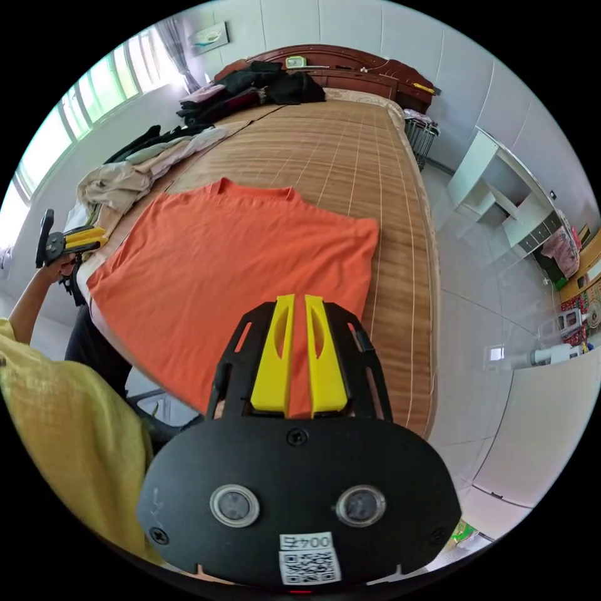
Point x=253, y=261 nearer to the lens than point x=307, y=200?
A) No B) Yes
-> B
Looking at this photo, what's the depth of point x=344, y=362?
A) 1.5 inches B) 2.9 inches
-> B
I'd like the distance from the camera to point x=231, y=387.
A) 2.5 inches B) 12.1 inches C) 4.2 inches D) 7.1 inches
-> A
From the camera, how far is point x=322, y=394?
A) 5.3 inches B) 2.5 inches
-> B
Estimate the distance that separates point x=344, y=362 and point x=253, y=261.
A) 9.0 inches B) 4.9 inches C) 16.7 inches
-> A
What's the camera depth reading for point x=375, y=178?
A) 24.6 inches B) 13.5 inches
-> B
is the camera less than 4 inches away from point x=369, y=328
A) Yes B) No
-> B
